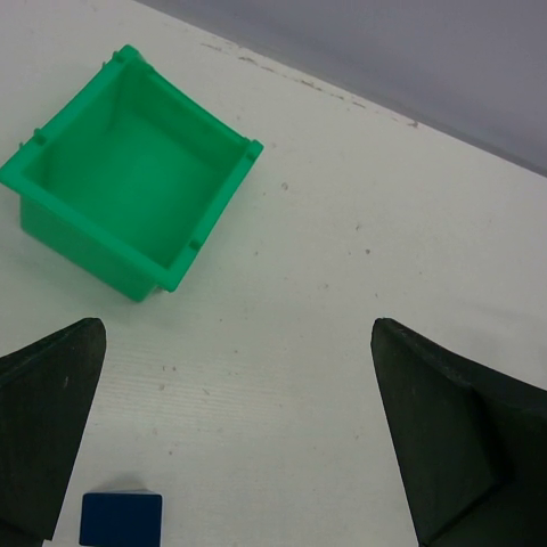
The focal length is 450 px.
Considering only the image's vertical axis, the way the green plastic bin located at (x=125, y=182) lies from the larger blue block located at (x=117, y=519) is up.
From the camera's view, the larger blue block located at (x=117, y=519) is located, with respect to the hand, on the left.
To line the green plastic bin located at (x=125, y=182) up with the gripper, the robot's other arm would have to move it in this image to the right.
